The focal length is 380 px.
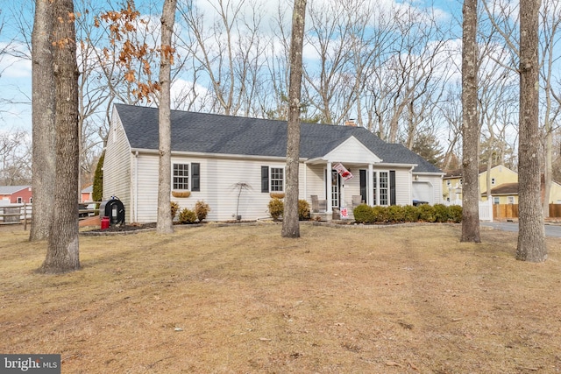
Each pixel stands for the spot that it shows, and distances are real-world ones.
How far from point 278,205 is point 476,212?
894 cm

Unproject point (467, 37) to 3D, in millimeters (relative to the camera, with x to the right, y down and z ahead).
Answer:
(4599, -3684, 9438)

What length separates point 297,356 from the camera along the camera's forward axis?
303 centimetres

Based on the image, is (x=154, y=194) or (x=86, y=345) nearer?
(x=86, y=345)

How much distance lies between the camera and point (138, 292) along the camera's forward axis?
5027 millimetres

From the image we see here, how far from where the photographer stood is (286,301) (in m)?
4.56

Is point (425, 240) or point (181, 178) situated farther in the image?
point (181, 178)

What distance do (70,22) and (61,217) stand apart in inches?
128

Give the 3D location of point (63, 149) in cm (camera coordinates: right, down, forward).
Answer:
(-350, -61, 620)

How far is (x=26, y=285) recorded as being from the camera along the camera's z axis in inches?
213

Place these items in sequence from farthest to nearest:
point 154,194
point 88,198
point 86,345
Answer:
1. point 88,198
2. point 154,194
3. point 86,345

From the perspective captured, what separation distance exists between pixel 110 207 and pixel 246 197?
5.74 meters

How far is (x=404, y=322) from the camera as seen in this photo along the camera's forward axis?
3.83 m

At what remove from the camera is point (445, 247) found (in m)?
8.92

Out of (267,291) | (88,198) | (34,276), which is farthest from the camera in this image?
(88,198)

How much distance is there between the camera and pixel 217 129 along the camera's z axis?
62.4 ft

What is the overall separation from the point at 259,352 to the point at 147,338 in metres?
1.06

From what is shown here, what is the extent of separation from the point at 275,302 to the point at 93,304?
7.02 feet

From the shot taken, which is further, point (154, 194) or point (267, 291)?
point (154, 194)

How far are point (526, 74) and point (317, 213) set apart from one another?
11.2 m

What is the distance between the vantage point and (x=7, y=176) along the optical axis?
6234 centimetres

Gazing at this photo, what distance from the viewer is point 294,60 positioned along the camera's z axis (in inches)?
419

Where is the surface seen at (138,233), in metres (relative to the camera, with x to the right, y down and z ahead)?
(-4.46, 1.45, 12.02)
